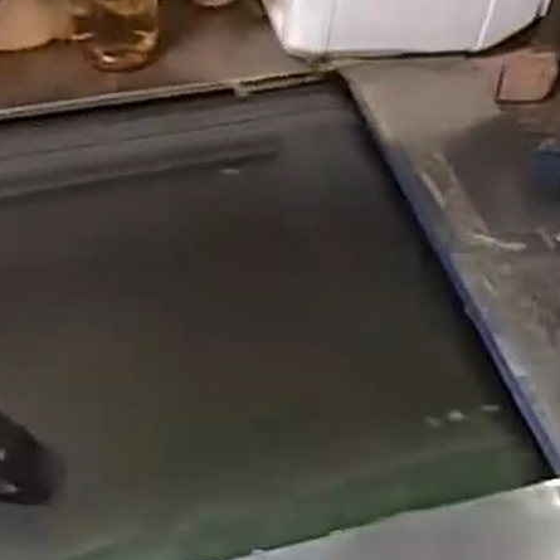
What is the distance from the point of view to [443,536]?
0.623 metres

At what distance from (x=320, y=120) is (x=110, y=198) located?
0.221 metres

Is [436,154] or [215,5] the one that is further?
[215,5]

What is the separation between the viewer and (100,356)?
0.850m

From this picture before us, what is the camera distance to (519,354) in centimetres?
72.8

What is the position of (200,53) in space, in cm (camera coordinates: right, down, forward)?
(-8.1, -23.1, 95.3)

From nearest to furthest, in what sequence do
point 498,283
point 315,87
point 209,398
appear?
point 498,283, point 209,398, point 315,87

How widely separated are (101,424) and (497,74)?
0.547 meters

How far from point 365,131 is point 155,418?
0.337 metres

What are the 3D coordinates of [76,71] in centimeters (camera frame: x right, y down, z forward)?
(-20.9, -21.5, 96.1)

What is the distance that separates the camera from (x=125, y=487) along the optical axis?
83.6 centimetres

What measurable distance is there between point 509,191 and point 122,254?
36.0 cm

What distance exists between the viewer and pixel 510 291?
2.536 ft

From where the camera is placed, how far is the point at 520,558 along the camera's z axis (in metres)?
0.624

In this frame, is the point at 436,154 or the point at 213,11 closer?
the point at 436,154

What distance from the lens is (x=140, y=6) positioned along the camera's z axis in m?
0.906

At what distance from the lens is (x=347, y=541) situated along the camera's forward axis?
0.615m

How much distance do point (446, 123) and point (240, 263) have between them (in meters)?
0.253

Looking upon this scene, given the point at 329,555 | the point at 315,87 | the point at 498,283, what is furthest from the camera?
the point at 315,87

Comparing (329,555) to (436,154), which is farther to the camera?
(436,154)

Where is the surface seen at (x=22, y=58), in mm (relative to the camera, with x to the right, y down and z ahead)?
(-266, -228, 963)

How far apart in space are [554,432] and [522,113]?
444 mm

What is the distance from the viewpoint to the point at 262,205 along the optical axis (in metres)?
0.865
